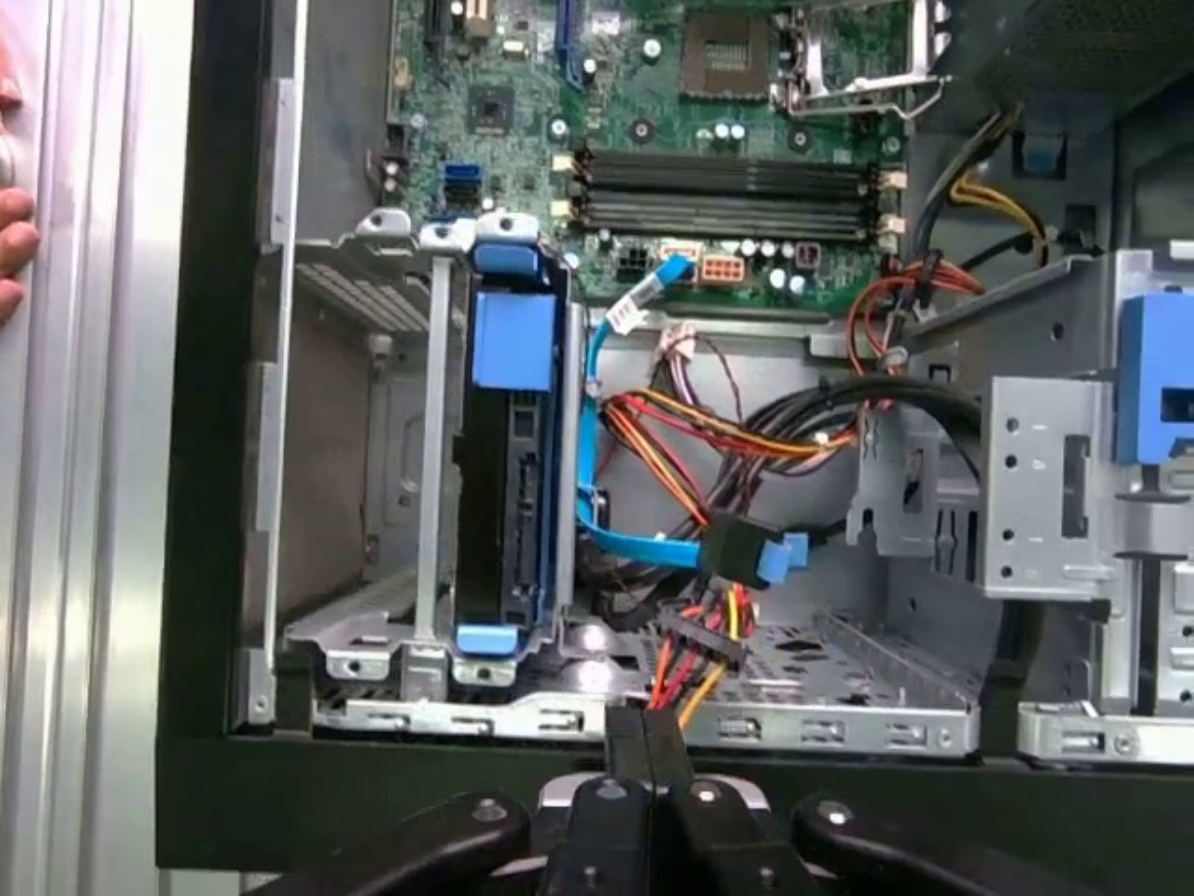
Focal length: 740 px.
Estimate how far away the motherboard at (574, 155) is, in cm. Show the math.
True span: about 24.5 cm
Edges: (385, 153), (903, 160)
Span in pixels = sqrt((903 - 385)^2 + (160 - 153)^2) = 518 px
Distance from the camera = focal length * true span / span in pixels = 740 * 24.5 / 518 = 35.0 cm
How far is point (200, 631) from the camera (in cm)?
18.9
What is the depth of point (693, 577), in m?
0.295
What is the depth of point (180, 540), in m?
0.189
